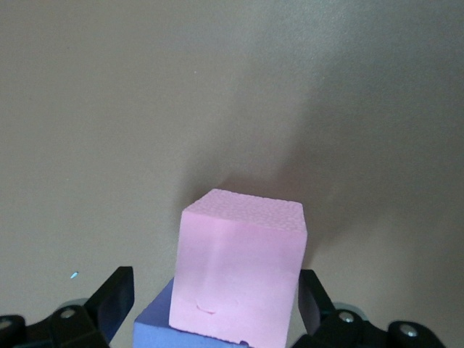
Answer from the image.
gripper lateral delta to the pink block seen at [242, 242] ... right: 0.6 inches
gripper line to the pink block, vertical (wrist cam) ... up: 1.4 inches
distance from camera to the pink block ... 5.2 inches
